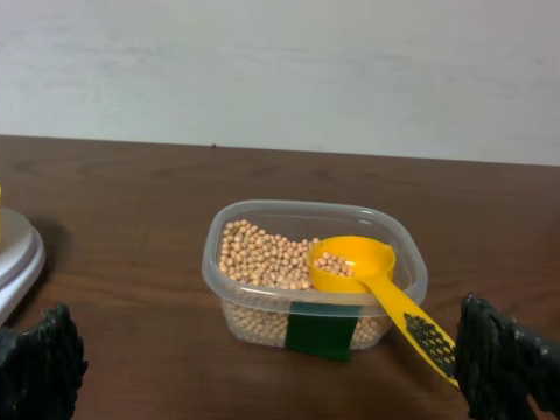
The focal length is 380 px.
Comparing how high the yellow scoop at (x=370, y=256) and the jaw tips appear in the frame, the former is higher.
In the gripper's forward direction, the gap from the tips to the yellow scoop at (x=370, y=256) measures 184 mm.
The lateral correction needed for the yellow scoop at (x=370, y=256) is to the right.
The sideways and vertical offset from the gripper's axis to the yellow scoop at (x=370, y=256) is 86 mm right and 87 mm down.
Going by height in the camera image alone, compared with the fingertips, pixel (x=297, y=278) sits higher.
